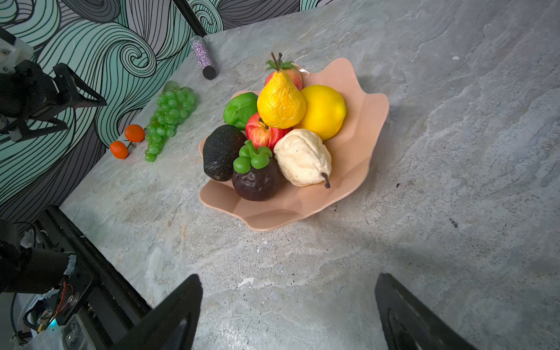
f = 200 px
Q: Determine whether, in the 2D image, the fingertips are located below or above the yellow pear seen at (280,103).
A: below
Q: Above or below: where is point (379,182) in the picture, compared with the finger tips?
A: above
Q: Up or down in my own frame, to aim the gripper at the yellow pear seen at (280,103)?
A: up
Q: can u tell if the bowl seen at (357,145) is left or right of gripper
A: right
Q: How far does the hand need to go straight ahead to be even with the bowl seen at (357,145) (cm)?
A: 15.7 centimetres
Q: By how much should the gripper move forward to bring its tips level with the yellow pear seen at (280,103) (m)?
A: 0.164 metres
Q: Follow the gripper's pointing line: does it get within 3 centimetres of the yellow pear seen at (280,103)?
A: no
